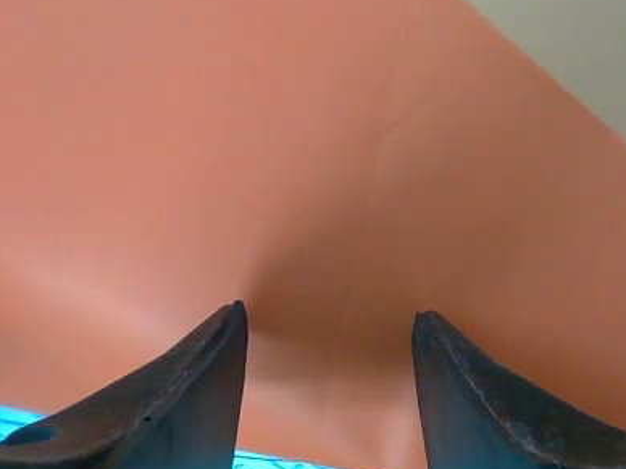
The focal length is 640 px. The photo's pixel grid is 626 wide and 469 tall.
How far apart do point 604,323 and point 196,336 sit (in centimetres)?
8.6

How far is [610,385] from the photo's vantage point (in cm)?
13.6

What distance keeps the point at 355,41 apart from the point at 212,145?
44 mm

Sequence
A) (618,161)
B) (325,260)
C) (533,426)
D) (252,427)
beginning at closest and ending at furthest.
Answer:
(533,426), (618,161), (325,260), (252,427)

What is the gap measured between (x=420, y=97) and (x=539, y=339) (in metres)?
0.060

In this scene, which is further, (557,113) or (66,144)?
(66,144)

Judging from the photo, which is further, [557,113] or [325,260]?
[325,260]

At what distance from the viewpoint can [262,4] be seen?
0.145 metres

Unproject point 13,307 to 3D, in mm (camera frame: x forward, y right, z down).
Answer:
(194, -90, 22)

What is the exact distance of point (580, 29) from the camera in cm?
12.4

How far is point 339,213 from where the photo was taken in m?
0.149

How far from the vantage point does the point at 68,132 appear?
0.172 m

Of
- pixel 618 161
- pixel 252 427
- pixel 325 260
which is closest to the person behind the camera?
pixel 618 161

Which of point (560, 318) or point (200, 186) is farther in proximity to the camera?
point (200, 186)

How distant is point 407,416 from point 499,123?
0.243 ft

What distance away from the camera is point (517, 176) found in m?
0.133

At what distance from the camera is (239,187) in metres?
0.157

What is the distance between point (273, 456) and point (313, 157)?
84 mm

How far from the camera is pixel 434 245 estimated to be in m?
0.142

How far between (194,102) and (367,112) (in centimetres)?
4.4

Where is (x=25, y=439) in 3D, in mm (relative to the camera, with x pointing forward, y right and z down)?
(74, -34, 24)

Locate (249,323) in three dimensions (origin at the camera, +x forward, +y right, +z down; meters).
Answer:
(0.165, -0.016, 0.023)

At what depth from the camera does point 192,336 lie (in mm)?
124
